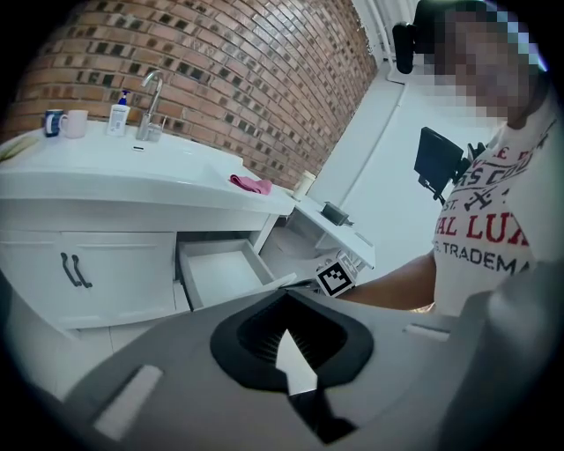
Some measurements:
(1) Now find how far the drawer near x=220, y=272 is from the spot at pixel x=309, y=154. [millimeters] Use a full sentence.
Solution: A straight line from the spot at pixel x=309, y=154 to the drawer near x=220, y=272 would be 1238 mm long.
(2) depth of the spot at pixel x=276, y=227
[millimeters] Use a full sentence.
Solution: The spot at pixel x=276, y=227 appears at a camera distance of 1206 mm.
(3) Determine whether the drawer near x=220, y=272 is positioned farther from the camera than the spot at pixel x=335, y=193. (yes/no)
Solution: No
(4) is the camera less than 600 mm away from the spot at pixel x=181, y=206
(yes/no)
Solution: Yes
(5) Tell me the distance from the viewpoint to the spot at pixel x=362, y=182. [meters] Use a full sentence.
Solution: In camera coordinates, the spot at pixel x=362, y=182 has a depth of 1.184 m.
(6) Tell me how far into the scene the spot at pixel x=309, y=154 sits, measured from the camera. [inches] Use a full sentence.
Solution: Relative to the camera, the spot at pixel x=309, y=154 sits at a depth of 47.0 in.
